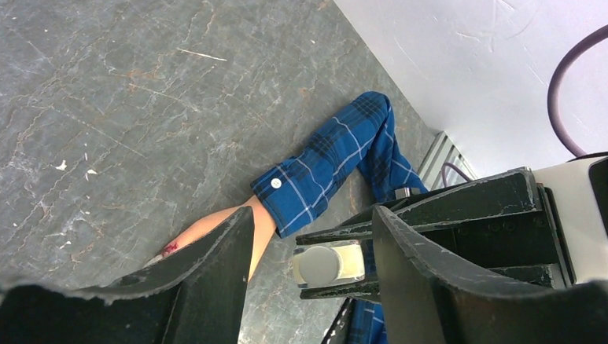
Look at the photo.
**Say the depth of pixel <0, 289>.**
3.5 cm

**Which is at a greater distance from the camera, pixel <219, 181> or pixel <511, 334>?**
pixel <219, 181>

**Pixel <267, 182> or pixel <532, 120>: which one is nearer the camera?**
pixel <267, 182>

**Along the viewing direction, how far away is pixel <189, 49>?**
46.8 cm

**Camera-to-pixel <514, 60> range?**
63.3 cm

